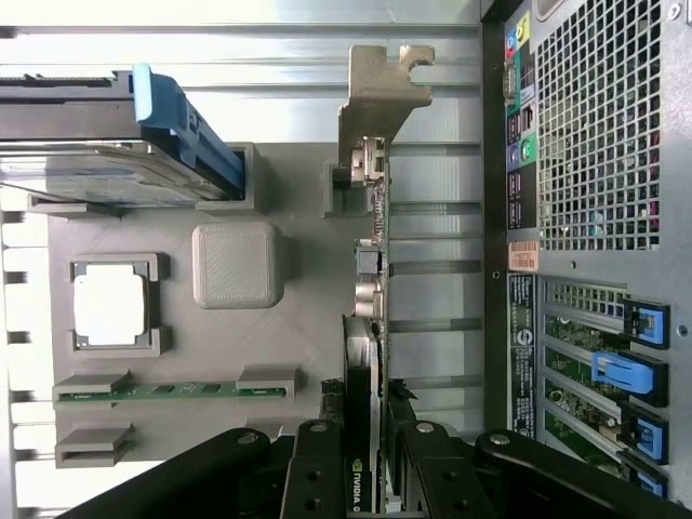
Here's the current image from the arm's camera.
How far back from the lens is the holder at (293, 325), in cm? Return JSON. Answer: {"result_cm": 28.4}
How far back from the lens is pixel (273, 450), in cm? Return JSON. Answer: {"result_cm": 10.2}
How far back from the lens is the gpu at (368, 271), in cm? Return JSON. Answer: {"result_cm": 14.5}
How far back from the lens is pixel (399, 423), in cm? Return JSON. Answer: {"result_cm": 11.4}
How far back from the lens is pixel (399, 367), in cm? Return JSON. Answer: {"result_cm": 29.2}
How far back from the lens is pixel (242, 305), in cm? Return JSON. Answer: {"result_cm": 14.3}
